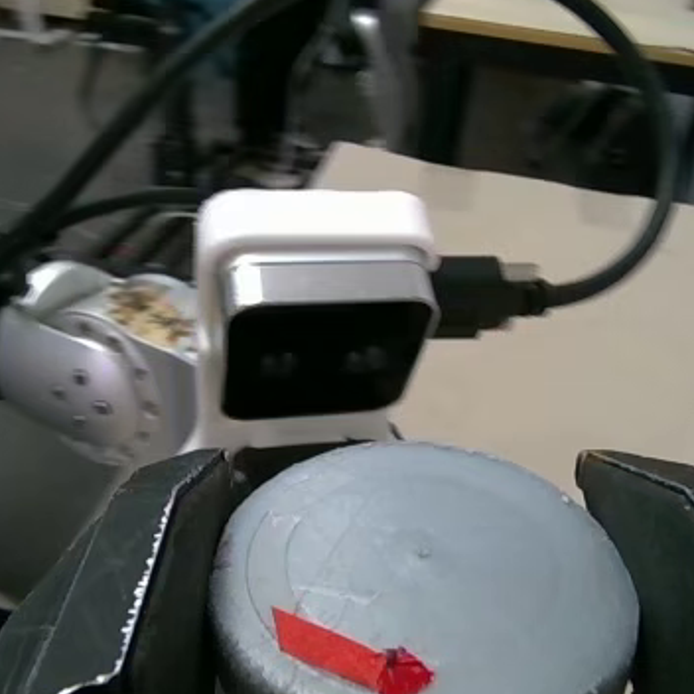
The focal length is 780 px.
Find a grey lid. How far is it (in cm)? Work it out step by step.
Pixel: (426, 596)
Edges: (216, 561), (625, 686)
Size in the image = √((625 − 216)² + (686 − 561)²) = 428 px
Real size ≈ 4.3 cm
Distance = focal length × real size ÷ size in the image = 780 × 4.3 ÷ 428 = 7.8 cm
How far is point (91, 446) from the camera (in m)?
0.270
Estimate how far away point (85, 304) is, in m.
0.260
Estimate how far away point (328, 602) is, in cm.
7.8
